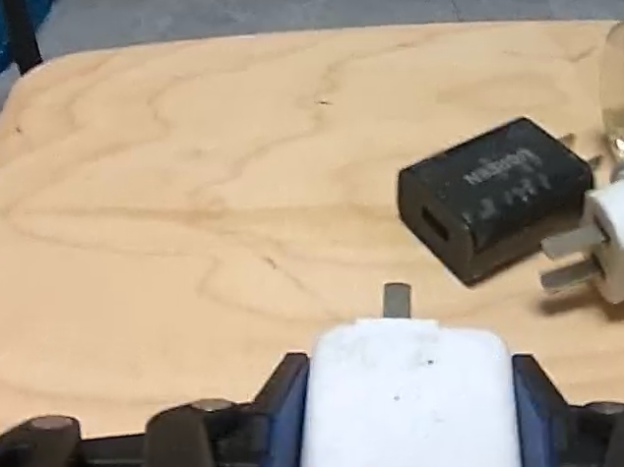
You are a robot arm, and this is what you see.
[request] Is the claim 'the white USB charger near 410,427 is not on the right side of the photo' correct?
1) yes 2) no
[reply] 2
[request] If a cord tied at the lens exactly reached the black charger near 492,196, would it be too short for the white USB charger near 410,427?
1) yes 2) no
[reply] 2
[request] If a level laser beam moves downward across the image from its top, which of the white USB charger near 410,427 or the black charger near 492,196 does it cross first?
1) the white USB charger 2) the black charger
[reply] 2
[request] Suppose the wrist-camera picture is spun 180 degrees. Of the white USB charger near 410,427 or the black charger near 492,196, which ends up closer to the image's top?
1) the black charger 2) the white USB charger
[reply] 2
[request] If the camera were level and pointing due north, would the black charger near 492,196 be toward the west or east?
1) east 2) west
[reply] 1
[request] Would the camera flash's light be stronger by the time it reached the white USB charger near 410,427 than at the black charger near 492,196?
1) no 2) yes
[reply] 2
